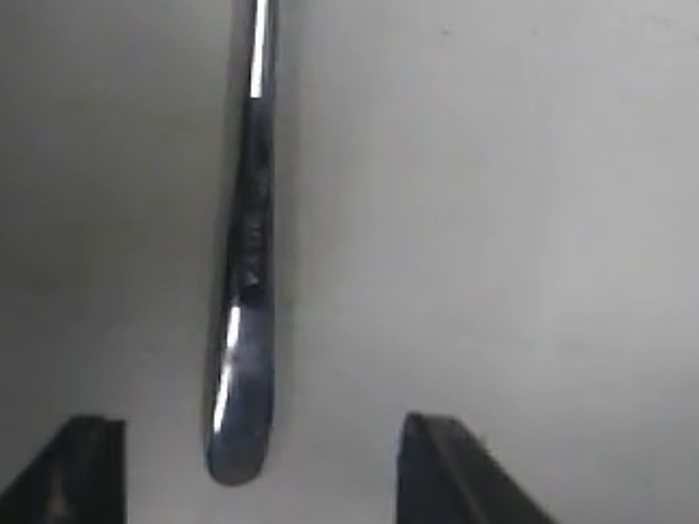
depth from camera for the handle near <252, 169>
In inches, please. 6.2 in.
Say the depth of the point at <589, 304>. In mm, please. 181 mm.
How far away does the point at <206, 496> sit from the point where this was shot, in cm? 17.3 cm.
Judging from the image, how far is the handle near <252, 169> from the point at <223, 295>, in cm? 2.0 cm.
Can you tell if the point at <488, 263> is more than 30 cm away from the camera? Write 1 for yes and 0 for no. 0
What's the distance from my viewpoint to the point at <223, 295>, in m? 0.164 m.
